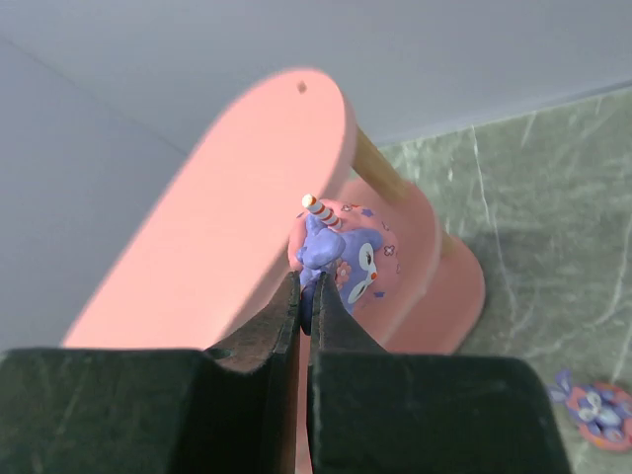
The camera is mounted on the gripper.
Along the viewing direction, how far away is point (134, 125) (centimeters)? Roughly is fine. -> 77
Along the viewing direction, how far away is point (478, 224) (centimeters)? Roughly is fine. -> 56
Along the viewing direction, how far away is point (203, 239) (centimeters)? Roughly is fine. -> 30
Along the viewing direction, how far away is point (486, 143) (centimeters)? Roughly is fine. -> 61
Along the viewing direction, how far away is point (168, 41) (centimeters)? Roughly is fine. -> 58
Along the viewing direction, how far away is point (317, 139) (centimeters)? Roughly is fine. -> 27
